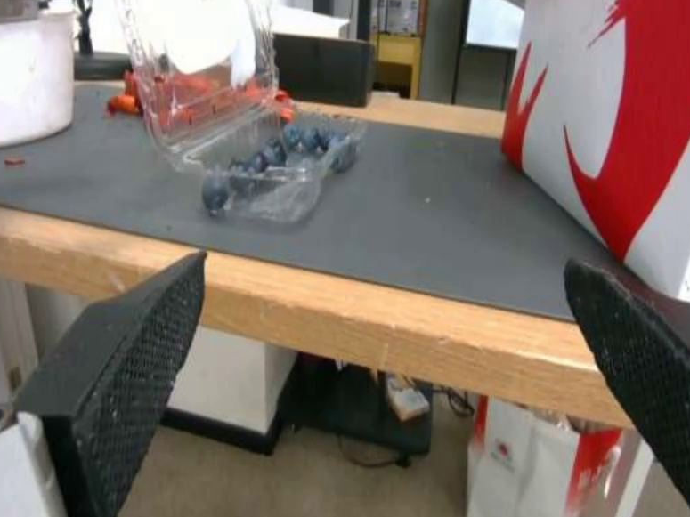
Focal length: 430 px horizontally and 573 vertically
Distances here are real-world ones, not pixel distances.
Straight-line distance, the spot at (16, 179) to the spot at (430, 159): 37.5 centimeters.
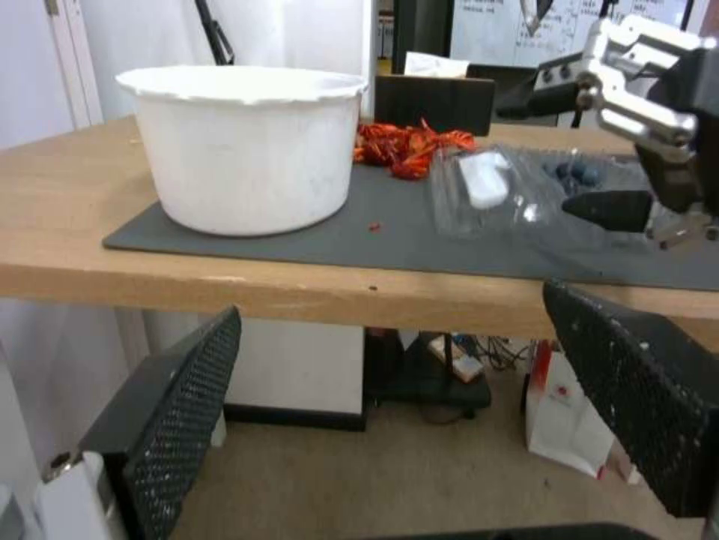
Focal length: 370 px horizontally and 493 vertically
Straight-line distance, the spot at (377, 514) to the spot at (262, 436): 41.3 centimeters.
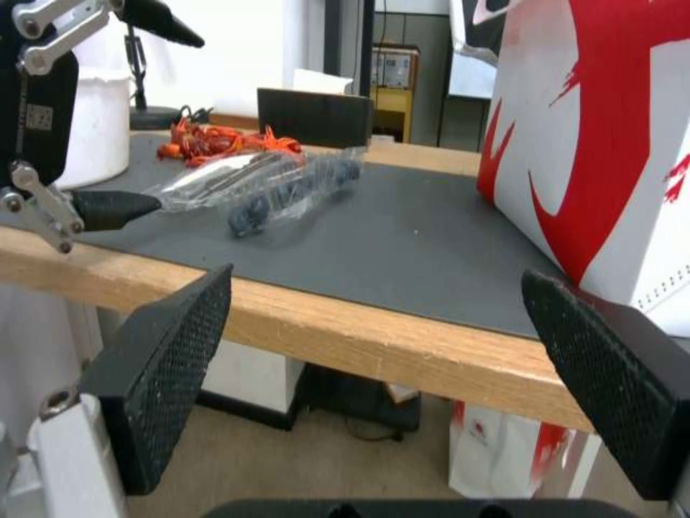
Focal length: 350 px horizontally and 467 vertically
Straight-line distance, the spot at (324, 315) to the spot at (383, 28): 262.0 centimeters.
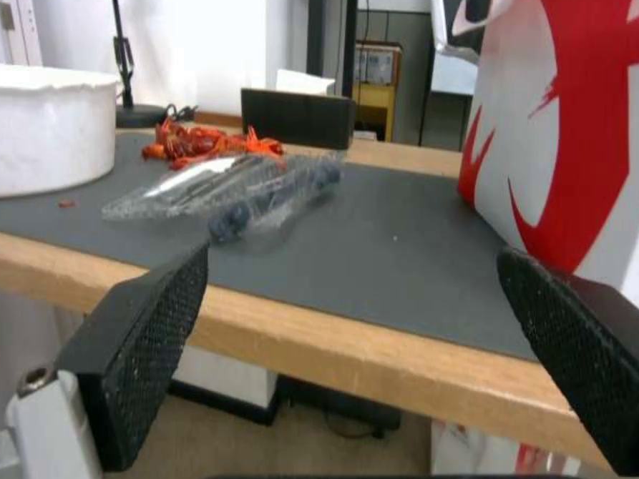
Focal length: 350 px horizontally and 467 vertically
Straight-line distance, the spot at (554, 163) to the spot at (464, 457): 87.6 centimeters.
